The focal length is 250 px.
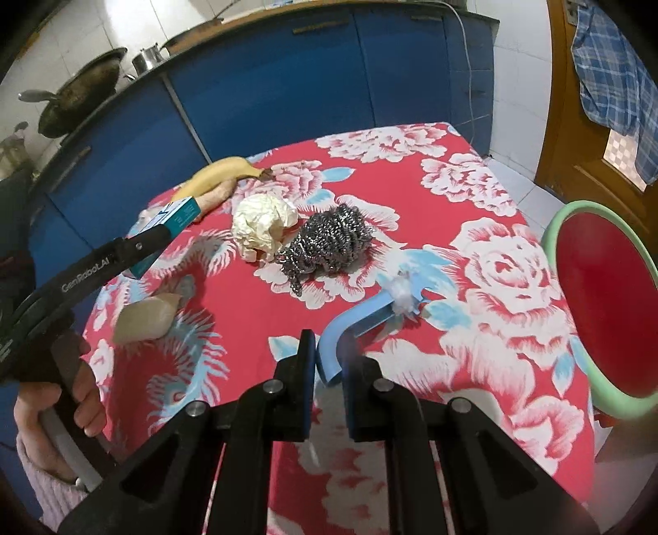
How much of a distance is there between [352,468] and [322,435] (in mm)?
27

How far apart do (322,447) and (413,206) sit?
0.656 ft

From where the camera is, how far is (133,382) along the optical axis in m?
0.172

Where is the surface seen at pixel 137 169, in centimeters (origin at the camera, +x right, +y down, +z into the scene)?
(-41.7, -22.7, 40.6)

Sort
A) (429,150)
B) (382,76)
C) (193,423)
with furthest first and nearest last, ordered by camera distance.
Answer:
(382,76)
(429,150)
(193,423)

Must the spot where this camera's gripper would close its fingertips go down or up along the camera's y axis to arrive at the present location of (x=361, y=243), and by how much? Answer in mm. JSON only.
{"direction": "up", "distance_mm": 57}

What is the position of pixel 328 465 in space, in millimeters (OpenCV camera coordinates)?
(1, 108, 112)

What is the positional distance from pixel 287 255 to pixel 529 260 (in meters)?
0.190

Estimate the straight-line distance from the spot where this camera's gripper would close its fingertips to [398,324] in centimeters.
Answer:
5.1

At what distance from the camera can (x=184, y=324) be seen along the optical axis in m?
0.197

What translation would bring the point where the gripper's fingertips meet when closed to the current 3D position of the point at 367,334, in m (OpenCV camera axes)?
(0.025, 0.002, 0.026)

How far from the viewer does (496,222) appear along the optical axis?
0.590 feet

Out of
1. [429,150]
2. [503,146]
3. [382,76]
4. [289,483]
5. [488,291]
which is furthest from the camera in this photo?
[503,146]

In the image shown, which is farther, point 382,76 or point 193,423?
point 382,76

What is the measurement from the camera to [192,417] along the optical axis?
0.197 ft

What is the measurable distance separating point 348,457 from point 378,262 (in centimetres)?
13.4

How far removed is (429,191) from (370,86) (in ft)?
1.798

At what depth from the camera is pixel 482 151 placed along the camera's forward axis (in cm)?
99.6

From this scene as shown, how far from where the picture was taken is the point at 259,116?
1.590 ft

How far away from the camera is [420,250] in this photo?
0.598ft

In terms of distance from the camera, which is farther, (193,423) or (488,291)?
(488,291)

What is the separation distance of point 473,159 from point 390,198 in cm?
12.7

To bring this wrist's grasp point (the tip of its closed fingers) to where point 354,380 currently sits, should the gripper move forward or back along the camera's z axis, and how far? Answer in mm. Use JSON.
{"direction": "back", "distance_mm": 46}

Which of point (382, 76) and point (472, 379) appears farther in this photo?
point (382, 76)

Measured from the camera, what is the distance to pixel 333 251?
16.7cm

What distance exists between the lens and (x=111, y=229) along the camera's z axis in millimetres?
441

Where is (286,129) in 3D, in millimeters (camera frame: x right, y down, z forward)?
(-99, -348, 540)
